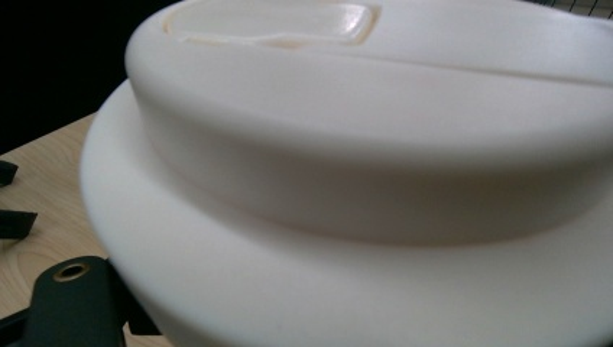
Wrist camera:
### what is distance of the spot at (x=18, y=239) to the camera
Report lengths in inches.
10.7 in.

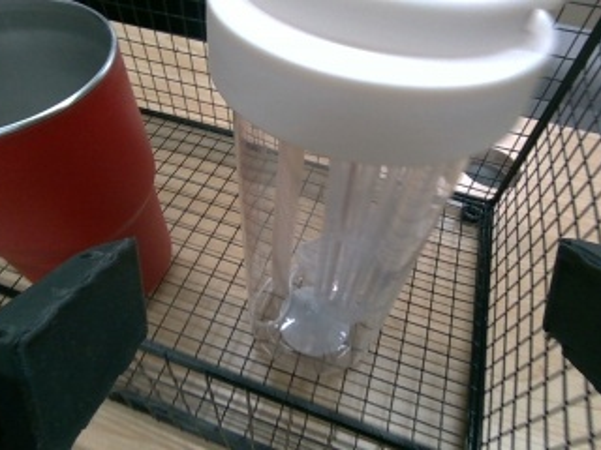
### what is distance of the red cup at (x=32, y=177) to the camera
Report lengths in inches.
5.0 in.

